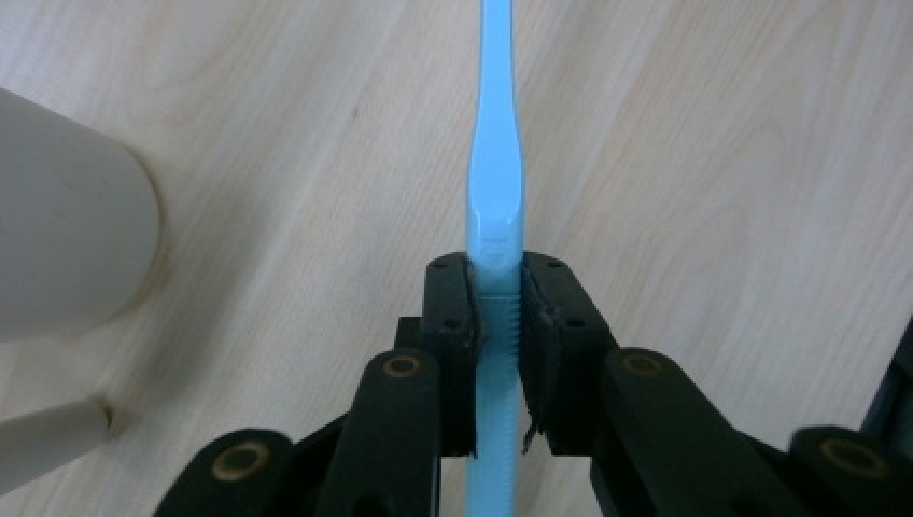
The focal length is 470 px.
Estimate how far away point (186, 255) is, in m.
0.159
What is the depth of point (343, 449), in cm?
5.4
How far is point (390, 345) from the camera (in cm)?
15.5
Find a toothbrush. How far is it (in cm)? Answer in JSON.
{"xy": [494, 194], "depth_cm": 9.2}
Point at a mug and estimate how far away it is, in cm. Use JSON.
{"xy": [65, 248], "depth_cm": 12.0}
